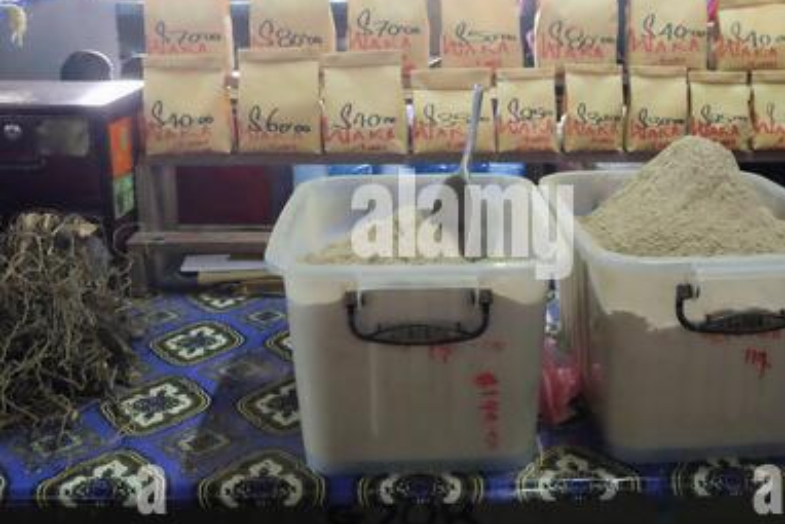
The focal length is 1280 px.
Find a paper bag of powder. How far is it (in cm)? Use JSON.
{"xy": [364, 103], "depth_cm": 224.5}
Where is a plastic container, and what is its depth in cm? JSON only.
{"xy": [714, 356], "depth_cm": 170.6}
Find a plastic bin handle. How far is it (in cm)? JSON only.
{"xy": [744, 317], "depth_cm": 169.0}
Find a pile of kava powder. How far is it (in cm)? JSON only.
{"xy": [691, 210], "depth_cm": 179.3}
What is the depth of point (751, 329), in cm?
169.0
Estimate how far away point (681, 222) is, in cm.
177.0
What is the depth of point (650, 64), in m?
2.310
